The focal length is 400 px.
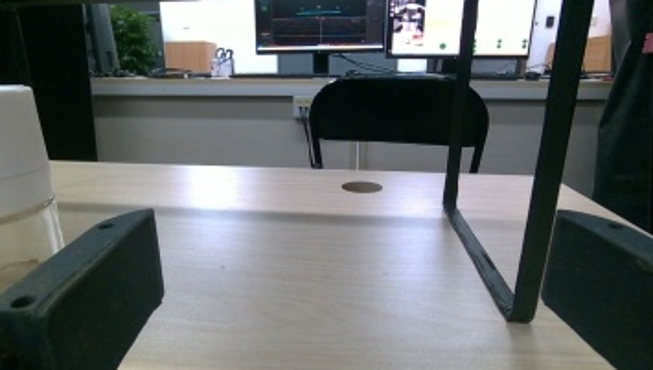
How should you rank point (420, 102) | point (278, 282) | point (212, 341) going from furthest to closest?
point (420, 102) → point (278, 282) → point (212, 341)

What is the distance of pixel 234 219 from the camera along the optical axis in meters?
0.40

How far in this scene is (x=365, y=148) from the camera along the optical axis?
1.55 m

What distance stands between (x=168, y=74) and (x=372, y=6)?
94.1 cm

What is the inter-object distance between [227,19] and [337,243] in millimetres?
3825

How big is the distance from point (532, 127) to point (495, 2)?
1.844ft

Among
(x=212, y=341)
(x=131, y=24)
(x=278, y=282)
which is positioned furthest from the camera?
(x=131, y=24)

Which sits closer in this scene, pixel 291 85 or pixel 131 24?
pixel 291 85

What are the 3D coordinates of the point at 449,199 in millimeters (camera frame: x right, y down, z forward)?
(132, 16, 434)

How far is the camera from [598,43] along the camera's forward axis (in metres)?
1.99

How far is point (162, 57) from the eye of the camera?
3880 mm

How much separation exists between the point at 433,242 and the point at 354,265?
0.09 m

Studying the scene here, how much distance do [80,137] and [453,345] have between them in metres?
1.53

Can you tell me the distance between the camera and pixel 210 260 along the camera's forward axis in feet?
1.03

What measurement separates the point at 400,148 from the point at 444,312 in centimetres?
131.6

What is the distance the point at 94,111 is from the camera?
65.38 inches

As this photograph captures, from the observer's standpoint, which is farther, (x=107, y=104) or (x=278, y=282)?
(x=107, y=104)

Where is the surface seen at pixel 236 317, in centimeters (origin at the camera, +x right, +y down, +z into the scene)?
(-5.6, 8.2, 24.3)

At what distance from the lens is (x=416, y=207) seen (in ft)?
1.49

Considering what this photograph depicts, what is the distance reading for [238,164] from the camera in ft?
5.51

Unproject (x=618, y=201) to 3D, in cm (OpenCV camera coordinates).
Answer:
(90.6, 5.2, 126.2)

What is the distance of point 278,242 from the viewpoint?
1.152ft

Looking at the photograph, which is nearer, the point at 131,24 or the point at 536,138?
the point at 536,138
